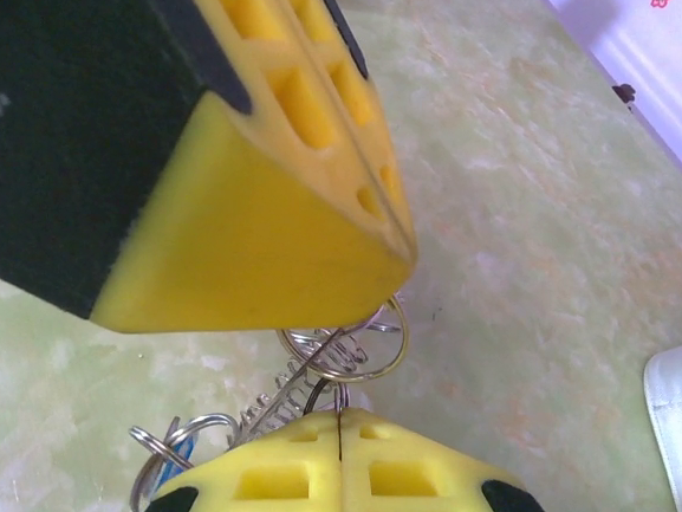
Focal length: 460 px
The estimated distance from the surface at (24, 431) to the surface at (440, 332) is 24.3 cm.
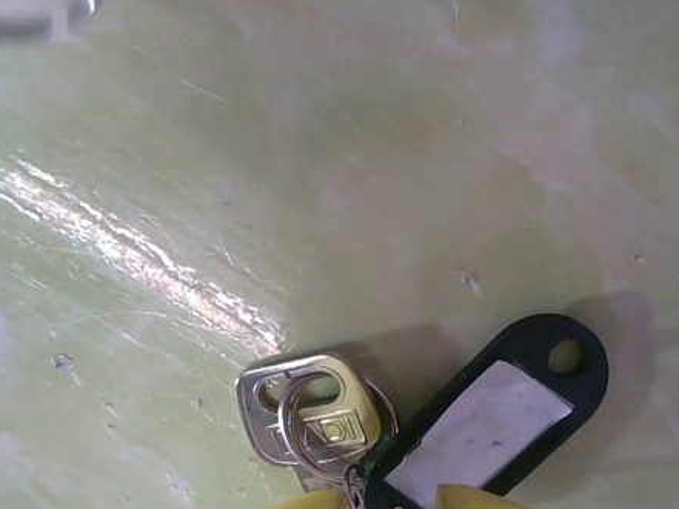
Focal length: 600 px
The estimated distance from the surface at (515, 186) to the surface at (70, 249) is 7.5 cm.
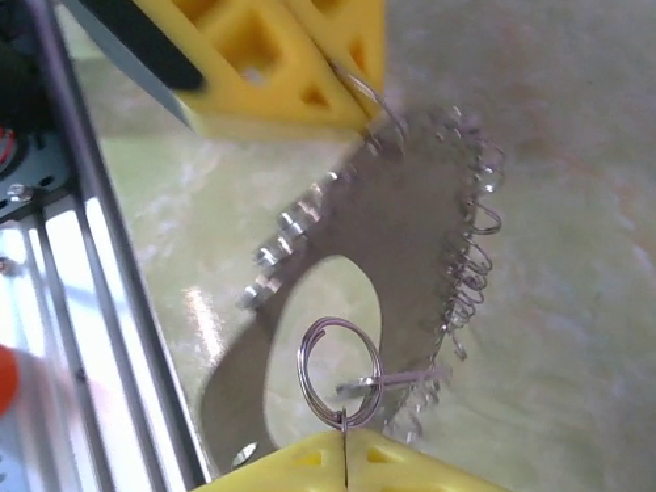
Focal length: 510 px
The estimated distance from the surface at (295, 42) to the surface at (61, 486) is 29.9 cm.
